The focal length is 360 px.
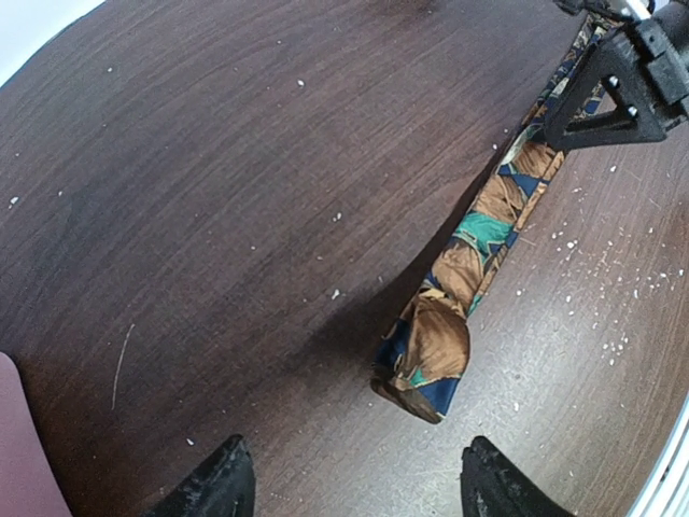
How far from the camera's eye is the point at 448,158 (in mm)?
238

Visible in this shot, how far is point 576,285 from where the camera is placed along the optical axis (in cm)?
22.4

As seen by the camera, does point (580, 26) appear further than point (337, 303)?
Yes

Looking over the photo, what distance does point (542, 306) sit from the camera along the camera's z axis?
0.217 m

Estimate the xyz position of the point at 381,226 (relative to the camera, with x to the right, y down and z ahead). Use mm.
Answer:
(17, -26, 220)

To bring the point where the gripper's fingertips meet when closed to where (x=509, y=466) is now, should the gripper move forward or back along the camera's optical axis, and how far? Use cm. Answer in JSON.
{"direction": "back", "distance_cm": 2.1}

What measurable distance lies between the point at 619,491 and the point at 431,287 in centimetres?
22.5

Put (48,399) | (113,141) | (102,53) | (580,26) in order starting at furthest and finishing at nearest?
(580,26)
(102,53)
(113,141)
(48,399)

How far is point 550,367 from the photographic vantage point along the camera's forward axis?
207 millimetres

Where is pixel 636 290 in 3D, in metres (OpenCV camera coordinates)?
(0.226, 0.017, 0.229)

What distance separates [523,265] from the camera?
0.732ft

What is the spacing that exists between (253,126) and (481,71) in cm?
19.6

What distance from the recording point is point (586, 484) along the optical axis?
0.188m

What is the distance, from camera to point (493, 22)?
29.0 centimetres

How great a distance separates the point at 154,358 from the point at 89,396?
0.056 m

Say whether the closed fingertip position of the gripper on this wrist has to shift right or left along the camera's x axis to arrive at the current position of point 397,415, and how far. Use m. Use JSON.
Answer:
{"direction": "right", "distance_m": 0.024}

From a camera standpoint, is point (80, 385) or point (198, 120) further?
point (198, 120)

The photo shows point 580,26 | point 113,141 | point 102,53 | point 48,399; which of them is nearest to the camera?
point 48,399

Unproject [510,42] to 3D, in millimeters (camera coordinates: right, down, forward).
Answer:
(153, -221, 284)

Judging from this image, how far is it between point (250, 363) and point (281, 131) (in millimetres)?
151

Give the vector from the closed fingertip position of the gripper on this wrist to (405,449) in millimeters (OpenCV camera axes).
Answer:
(28, 50, 95)

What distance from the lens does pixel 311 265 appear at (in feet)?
0.689

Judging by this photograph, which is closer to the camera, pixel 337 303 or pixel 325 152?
pixel 337 303

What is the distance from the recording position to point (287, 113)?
0.773ft

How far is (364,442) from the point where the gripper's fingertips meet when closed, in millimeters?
104

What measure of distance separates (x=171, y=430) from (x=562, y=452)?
247mm

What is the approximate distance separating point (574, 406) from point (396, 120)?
23.5cm
